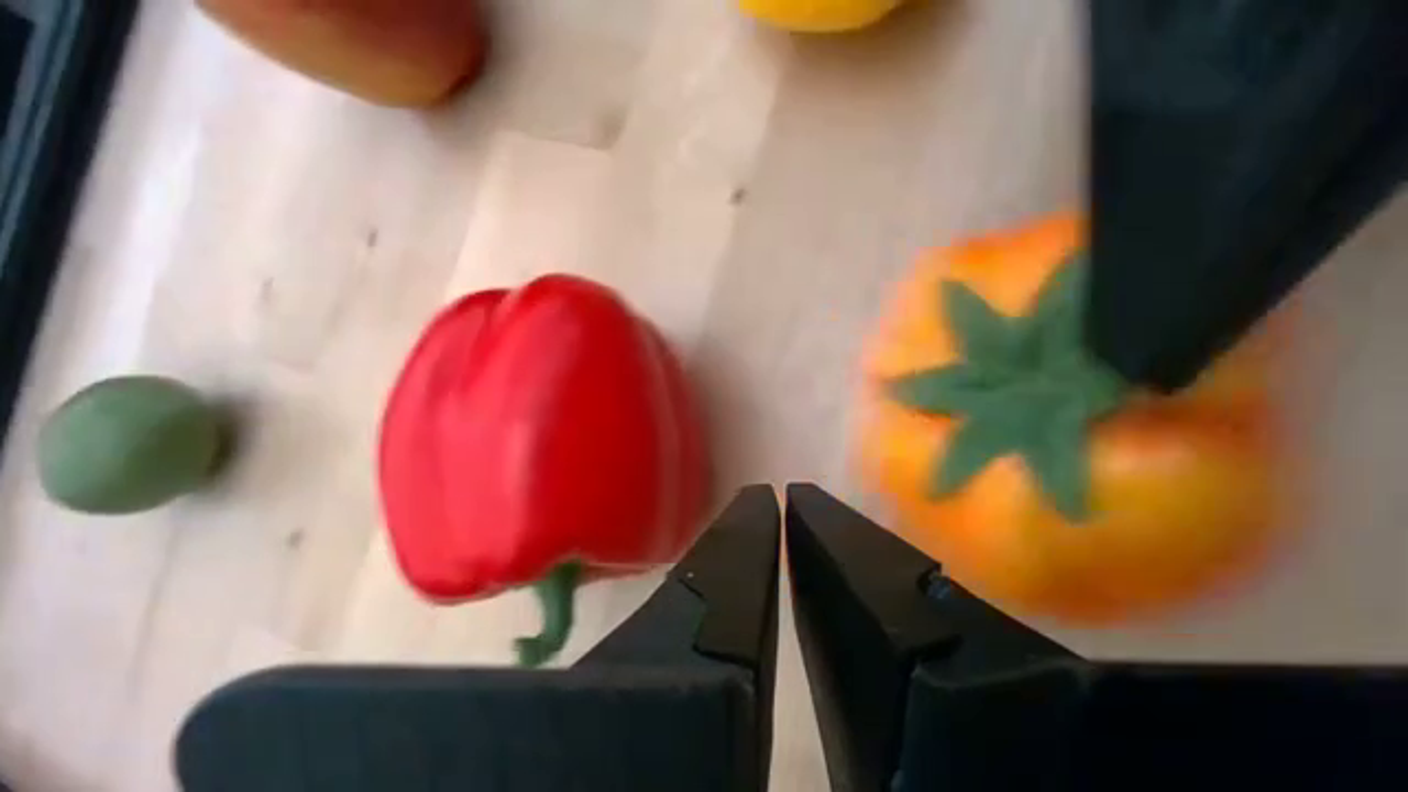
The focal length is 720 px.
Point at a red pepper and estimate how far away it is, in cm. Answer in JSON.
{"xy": [544, 471], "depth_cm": 15.0}
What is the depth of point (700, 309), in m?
0.215
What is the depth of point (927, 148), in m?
0.198
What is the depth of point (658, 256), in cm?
22.1
